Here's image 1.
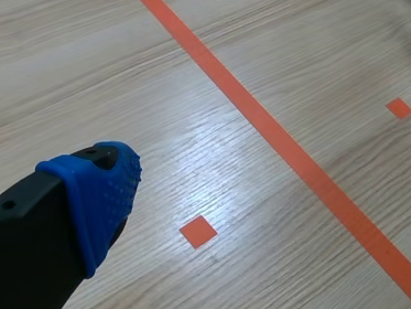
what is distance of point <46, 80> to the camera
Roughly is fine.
403 millimeters

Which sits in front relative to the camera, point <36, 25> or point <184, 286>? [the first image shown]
point <184, 286>

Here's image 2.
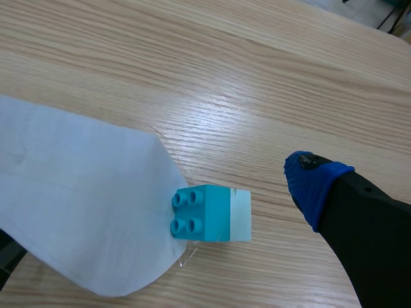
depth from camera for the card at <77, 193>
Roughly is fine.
154 millimeters

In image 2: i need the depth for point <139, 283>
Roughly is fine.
160 millimeters

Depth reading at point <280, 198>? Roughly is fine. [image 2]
211 millimeters

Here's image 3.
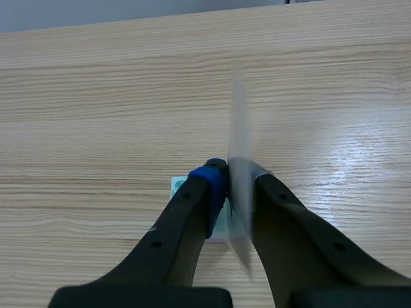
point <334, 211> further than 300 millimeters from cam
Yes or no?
no

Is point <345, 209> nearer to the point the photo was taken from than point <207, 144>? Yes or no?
yes

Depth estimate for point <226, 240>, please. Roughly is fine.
164 millimeters

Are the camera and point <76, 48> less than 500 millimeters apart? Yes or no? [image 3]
yes

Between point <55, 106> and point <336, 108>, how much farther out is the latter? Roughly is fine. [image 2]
74 millimeters

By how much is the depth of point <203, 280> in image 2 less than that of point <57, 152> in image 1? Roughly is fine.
183 millimeters

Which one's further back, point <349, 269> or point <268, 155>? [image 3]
point <268, 155>

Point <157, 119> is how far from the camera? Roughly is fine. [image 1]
375 millimeters

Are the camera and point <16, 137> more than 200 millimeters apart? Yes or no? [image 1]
yes

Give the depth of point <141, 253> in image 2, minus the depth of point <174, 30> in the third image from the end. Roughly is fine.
-282 millimeters

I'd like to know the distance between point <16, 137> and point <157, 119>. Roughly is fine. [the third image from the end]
114 millimeters

